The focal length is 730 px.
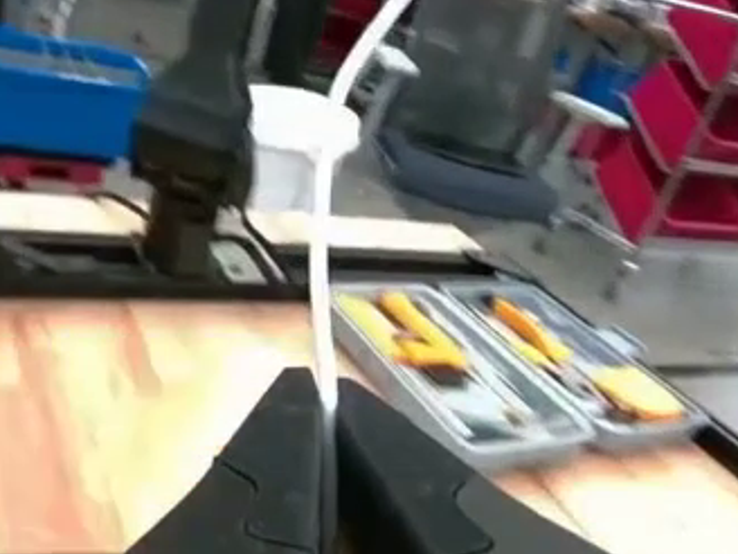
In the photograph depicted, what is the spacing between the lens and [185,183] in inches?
20.23

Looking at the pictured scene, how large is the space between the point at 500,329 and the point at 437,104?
1871mm

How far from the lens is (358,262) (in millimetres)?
674

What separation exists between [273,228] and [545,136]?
2.018 meters

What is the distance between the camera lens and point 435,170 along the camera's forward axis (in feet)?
6.867

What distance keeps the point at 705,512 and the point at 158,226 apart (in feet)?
1.398

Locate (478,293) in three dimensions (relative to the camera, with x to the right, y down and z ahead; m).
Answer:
(0.095, 0.015, 0.686)

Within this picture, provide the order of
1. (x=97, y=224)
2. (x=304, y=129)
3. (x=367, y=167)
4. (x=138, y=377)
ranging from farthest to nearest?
(x=367, y=167)
(x=304, y=129)
(x=97, y=224)
(x=138, y=377)

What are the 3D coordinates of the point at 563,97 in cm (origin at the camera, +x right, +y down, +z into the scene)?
(57.6, -54.3, 232.9)

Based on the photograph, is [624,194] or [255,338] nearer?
[255,338]

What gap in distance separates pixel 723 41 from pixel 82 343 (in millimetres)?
2895

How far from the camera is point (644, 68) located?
335.7cm

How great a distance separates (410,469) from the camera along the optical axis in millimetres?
74

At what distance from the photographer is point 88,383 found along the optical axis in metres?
0.424

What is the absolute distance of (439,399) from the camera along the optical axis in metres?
0.498

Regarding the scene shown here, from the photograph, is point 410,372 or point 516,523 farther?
point 410,372

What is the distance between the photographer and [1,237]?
465mm
